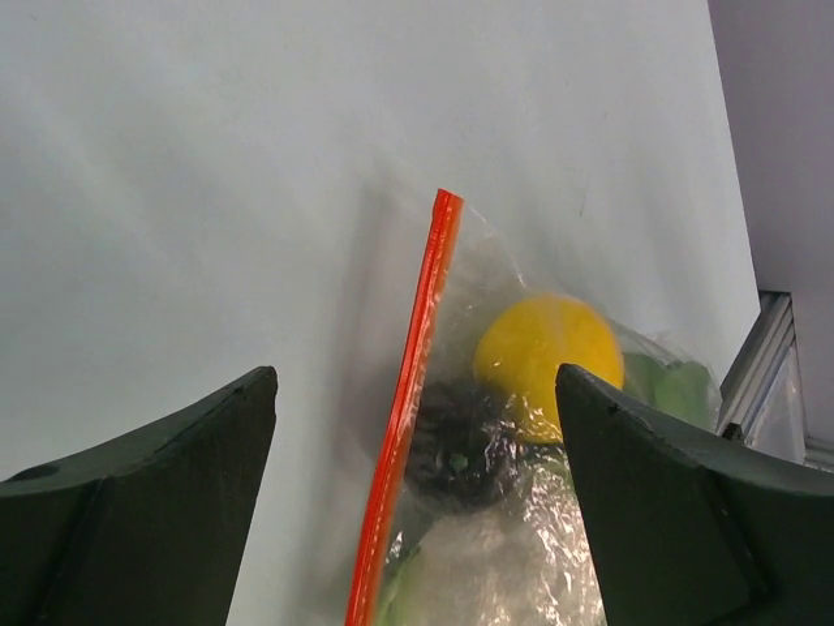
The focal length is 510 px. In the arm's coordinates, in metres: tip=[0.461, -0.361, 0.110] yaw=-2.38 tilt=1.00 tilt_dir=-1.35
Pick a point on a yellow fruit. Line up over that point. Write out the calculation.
Yellow fruit: pixel (549, 331)
Where the gripper would land: (280, 345)
Gap right in the image ≈ 0.122 m
Gap up in the image ≈ 0.001 m
Image right, in the arm's axes = (cos(yaw), sin(yaw)) = (cos(-2.38), sin(-2.38)) = (-0.724, -0.690)
Image up, in the arm's axes = (-sin(yaw), cos(yaw)) = (0.690, -0.724)
Move = gap right × image right + gap up × image up = 0.122 × (-0.724, -0.690) + 0.001 × (0.690, -0.724) = (-0.088, -0.085) m
New position = tip + move = (0.461, -0.361) + (-0.088, -0.085) = (0.373, -0.446) m
Distance to move = √((-0.088)² + (-0.085)²) = 0.122 m
Lined up to begin with (within 0.02 m)? 0.122 ≥ 0.02, so no
